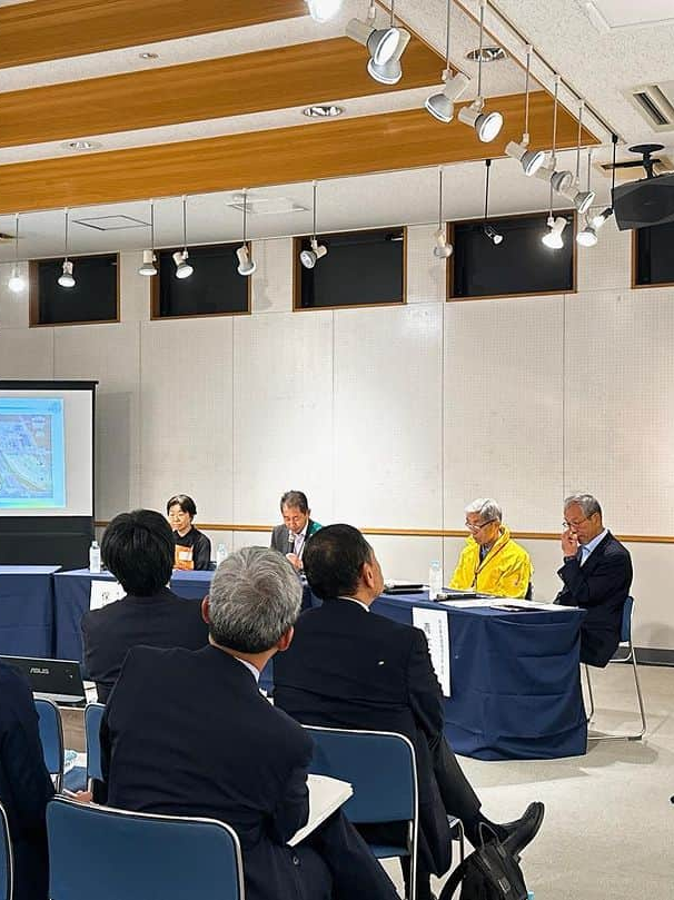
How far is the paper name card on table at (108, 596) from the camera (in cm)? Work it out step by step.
Opposite edges: (89, 595), (124, 595)
Actual span: about 21.0 cm
Span in pixels = 124 - 89 = 35 px
Focal length: about 1190 px
Depth = focal length * actual span / span in pixels = 1190 * 21.0 / 35 = 714.0 cm
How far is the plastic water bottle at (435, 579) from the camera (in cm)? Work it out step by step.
Opposite edges: (435, 560), (435, 599)
Actual span: about 21.2 cm
Span in pixels = 599 - 560 = 39 px
Depth = focal length * actual span / span in pixels = 1190 * 21.2 / 39 = 646.9 cm
